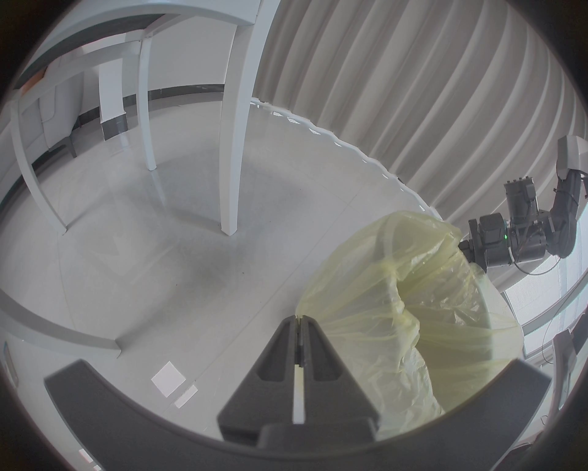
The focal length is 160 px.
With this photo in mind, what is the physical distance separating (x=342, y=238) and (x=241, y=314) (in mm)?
340

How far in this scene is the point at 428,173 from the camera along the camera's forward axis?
85.4 cm

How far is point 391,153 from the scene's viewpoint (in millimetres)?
937

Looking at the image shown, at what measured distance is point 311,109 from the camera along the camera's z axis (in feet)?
3.566

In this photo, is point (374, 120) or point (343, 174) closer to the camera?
point (343, 174)

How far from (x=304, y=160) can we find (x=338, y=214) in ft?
1.133

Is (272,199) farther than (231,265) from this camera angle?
Yes

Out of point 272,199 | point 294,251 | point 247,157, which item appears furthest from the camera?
point 247,157

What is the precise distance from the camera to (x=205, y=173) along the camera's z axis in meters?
0.442

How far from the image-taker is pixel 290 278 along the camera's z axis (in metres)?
0.335

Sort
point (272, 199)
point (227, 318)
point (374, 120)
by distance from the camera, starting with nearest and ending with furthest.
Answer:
1. point (227, 318)
2. point (272, 199)
3. point (374, 120)

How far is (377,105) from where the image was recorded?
82.2 centimetres

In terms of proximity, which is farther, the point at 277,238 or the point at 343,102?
the point at 343,102

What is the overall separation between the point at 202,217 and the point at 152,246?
0.132m

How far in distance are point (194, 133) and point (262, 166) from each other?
40.9cm

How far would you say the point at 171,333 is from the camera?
198 millimetres

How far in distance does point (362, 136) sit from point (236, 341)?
1.371 metres

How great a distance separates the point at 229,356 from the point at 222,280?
0.139 metres

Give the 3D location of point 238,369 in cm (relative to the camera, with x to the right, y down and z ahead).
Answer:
(-9.3, 21.8, 20.4)

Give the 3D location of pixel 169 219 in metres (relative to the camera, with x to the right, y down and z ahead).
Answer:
(-0.299, -0.041, 0.315)

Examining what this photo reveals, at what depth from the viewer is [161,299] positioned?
222 mm

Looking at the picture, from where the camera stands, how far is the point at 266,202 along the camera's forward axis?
0.448 metres

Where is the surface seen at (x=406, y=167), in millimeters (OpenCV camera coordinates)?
(802, -494, 927)
